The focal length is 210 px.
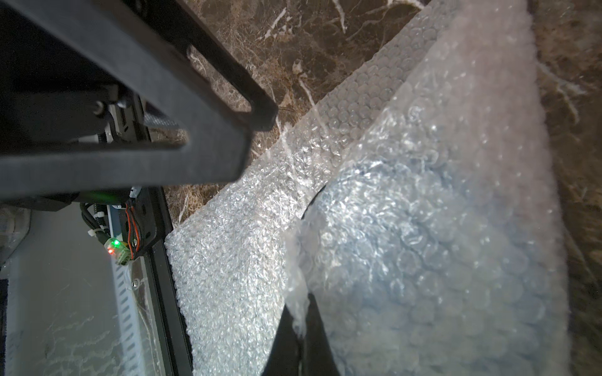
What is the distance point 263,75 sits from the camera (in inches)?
9.63

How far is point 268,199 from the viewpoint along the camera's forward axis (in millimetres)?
213

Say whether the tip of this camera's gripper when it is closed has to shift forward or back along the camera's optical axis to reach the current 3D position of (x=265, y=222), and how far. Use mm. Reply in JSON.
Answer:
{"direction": "forward", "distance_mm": 115}

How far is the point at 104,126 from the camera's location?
0.10 m

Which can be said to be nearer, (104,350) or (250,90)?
(250,90)

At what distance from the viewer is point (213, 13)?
0.31m

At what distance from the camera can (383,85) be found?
0.585 feet

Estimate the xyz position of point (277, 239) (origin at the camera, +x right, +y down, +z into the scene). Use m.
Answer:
(-0.021, 0.047, 0.201)

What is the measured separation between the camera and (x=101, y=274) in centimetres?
31.4

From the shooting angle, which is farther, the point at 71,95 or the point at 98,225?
the point at 98,225

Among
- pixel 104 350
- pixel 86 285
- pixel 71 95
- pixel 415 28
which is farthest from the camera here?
pixel 86 285

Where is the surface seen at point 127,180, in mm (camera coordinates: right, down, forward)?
(-44, -1, 53)

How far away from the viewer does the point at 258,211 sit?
0.22 m

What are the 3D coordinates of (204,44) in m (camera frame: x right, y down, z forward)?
(-0.050, -0.070, 0.111)

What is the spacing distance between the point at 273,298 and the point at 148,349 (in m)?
0.18

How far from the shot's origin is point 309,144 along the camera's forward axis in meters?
0.20

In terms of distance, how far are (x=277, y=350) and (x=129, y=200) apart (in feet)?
1.07

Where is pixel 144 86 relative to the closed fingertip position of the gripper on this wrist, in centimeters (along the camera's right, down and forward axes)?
(-3.4, -7.1, -5.0)

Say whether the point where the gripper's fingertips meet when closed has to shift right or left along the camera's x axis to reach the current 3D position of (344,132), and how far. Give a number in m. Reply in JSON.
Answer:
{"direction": "right", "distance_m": 0.039}

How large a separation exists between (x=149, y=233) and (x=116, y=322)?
121 millimetres

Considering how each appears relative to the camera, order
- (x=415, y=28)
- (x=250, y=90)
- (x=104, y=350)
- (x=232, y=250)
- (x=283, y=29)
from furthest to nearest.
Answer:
(x=104, y=350) → (x=283, y=29) → (x=232, y=250) → (x=415, y=28) → (x=250, y=90)

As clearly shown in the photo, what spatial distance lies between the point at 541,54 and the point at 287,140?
191mm

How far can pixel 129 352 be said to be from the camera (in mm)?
258

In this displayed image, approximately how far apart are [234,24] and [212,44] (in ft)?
0.72

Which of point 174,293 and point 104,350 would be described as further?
point 104,350

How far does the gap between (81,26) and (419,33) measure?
21.7 centimetres

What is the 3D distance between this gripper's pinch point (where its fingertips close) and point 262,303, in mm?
119
